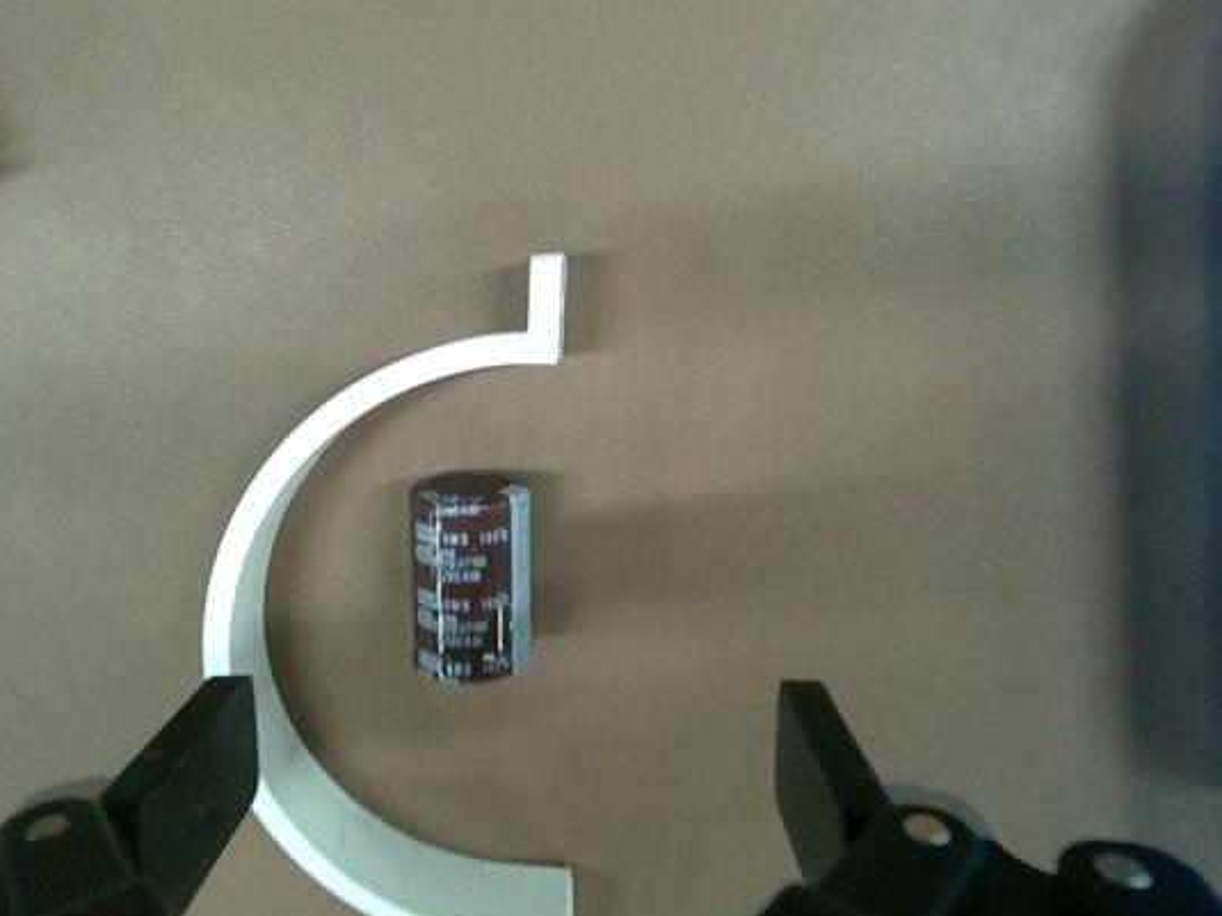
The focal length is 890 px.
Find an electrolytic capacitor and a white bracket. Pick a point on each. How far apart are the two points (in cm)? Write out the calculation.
Electrolytic capacitor: at (469, 581), depth ≈ 20.8 cm
White bracket: at (263, 515), depth ≈ 21.0 cm
Difference across the image ≈ 5.2 cm
Depth difference = 21.0 - 20.8 = 0.2 cm
Distance = √(difference across the image² + depth difference²) = √(5.2² + 0.2²) = 5.2 cm
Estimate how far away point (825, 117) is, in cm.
21.6
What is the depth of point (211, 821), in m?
0.133
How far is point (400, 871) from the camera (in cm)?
23.8
